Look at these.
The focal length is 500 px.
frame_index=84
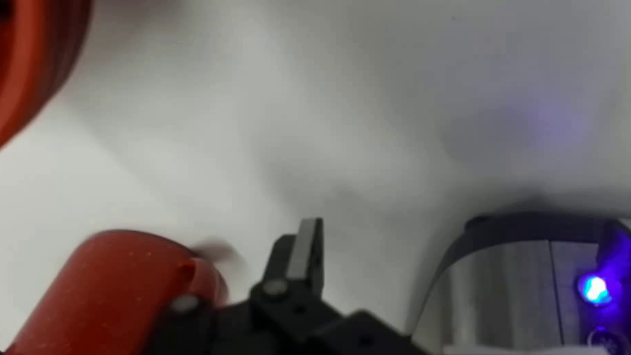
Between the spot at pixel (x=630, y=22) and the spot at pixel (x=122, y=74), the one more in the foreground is the spot at pixel (x=630, y=22).
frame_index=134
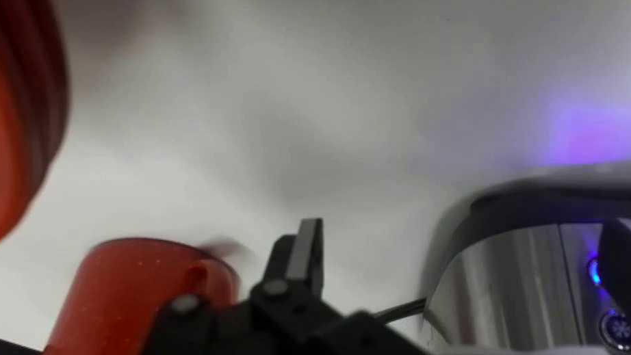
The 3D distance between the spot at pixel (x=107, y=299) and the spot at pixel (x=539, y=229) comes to 17.5 centimetres.
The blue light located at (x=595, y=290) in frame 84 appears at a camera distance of 14.0 centimetres.
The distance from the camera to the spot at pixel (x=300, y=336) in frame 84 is 10.0 centimetres.
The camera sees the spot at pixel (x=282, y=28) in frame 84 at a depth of 15.1 centimetres.
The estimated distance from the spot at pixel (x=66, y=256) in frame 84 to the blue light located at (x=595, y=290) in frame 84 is 24.8 centimetres.
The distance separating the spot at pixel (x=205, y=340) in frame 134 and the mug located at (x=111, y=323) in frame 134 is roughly 13.3 centimetres.
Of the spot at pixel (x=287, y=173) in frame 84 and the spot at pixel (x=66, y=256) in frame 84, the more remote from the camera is the spot at pixel (x=66, y=256) in frame 84.
